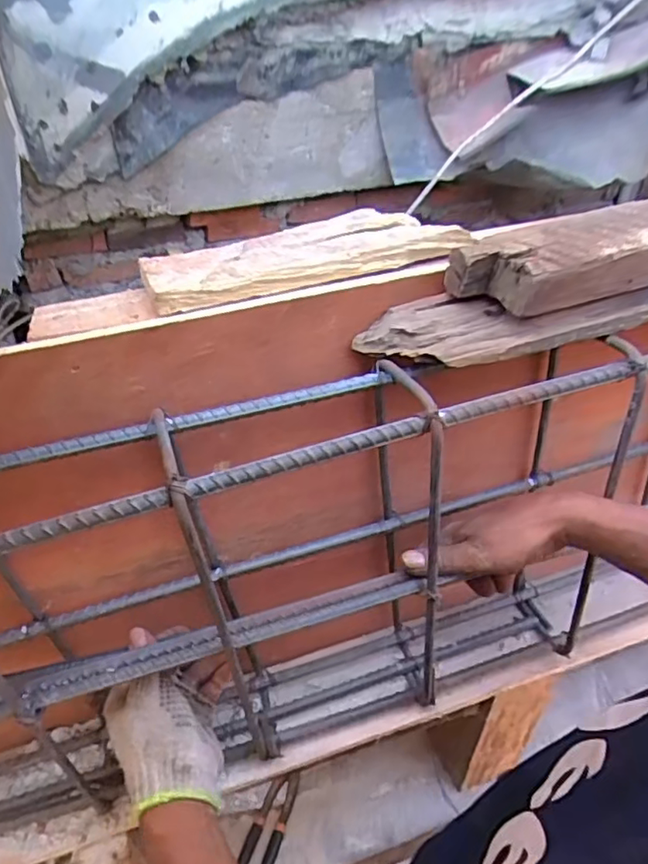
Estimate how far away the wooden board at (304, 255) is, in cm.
41.4
